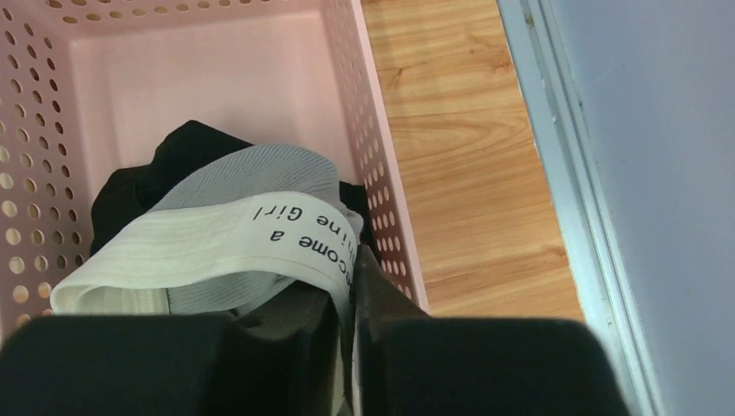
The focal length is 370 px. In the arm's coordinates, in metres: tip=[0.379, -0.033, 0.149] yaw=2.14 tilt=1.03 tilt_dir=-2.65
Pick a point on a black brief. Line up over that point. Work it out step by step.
Black brief: pixel (174, 151)
Where the gripper would land: (349, 254)
Offset right in the picture ≈ -0.108 m
Offset up in the picture ≈ 0.072 m
Picture right, in the arm's axes = (cos(yaw), sin(yaw)) = (cos(2.14), sin(2.14)) = (-0.539, 0.842)
Picture up, in the arm's axes = (-sin(yaw), cos(yaw)) = (-0.842, -0.539)
Move = offset right * picture right + offset up * picture up = -0.108 * (-0.539, 0.842) + 0.072 * (-0.842, -0.539) = (-0.002, -0.130) m
New position = tip + move = (0.379, -0.033) + (-0.002, -0.130) = (0.377, -0.163) m
Distance to move = sqrt((-0.002)^2 + (-0.130)^2) = 0.130 m
Lined up before moving (within 0.02 m)? 0.130 >= 0.02, so no
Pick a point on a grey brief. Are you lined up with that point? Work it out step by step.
Grey brief: pixel (251, 173)
Where the gripper would land: (349, 254)
Offset right in the picture ≈ -0.042 m
Offset up in the picture ≈ 0.036 m
Picture right, in the arm's axes = (cos(yaw), sin(yaw)) = (cos(2.14), sin(2.14)) = (-0.539, 0.842)
Picture up, in the arm's axes = (-sin(yaw), cos(yaw)) = (-0.842, -0.539)
Move = offset right * picture right + offset up * picture up = -0.042 * (-0.539, 0.842) + 0.036 * (-0.842, -0.539) = (-0.008, -0.055) m
New position = tip + move = (0.379, -0.033) + (-0.008, -0.055) = (0.371, -0.088) m
Distance to move = sqrt((-0.008)^2 + (-0.055)^2) = 0.056 m
Lined up (within 0.02 m)? 0.056 >= 0.02, so no
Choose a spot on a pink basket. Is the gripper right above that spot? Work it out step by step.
Pink basket: pixel (381, 173)
Where the gripper would land: (349, 254)
Offset right in the picture ≈ 0.025 m
Offset up in the picture ≈ 0.050 m
Picture right, in the arm's axes = (cos(yaw), sin(yaw)) = (cos(2.14), sin(2.14)) = (-0.539, 0.842)
Picture up, in the arm's axes = (-sin(yaw), cos(yaw)) = (-0.842, -0.539)
Move = offset right * picture right + offset up * picture up = 0.025 * (-0.539, 0.842) + 0.050 * (-0.842, -0.539) = (-0.056, -0.006) m
New position = tip + move = (0.379, -0.033) + (-0.056, -0.006) = (0.323, -0.039) m
Distance to move = sqrt((-0.056)^2 + (-0.006)^2) = 0.056 m
Lined up (within 0.02 m)? 0.056 >= 0.02, so no
